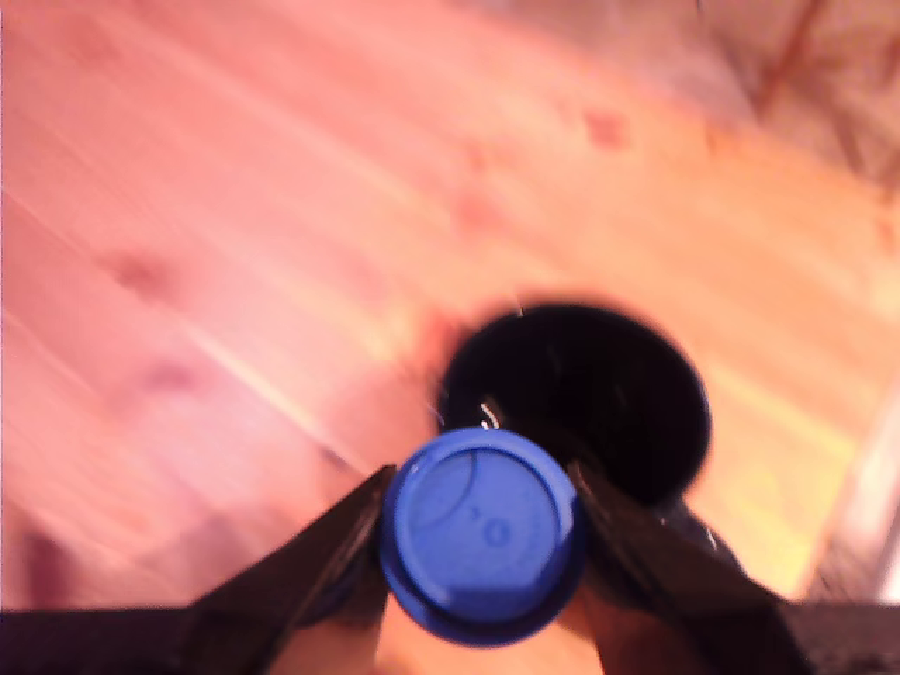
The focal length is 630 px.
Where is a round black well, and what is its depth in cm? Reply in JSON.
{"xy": [578, 401], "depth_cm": 24.3}
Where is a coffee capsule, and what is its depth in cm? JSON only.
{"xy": [483, 535], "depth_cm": 10.7}
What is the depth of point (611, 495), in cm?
11.1
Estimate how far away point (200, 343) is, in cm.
29.4
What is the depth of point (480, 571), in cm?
10.4
